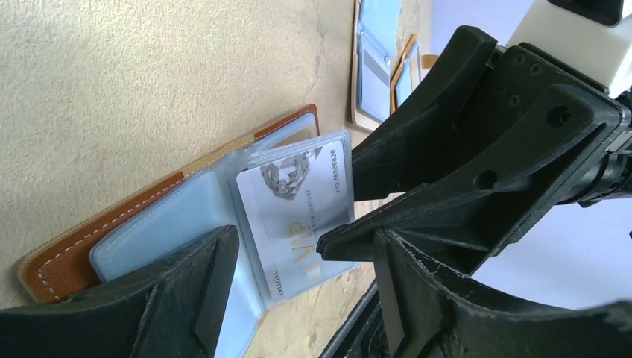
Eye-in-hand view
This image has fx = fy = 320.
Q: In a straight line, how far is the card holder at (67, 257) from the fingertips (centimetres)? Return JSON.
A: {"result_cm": 8.6}
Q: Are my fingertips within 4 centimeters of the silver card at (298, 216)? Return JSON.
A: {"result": true}
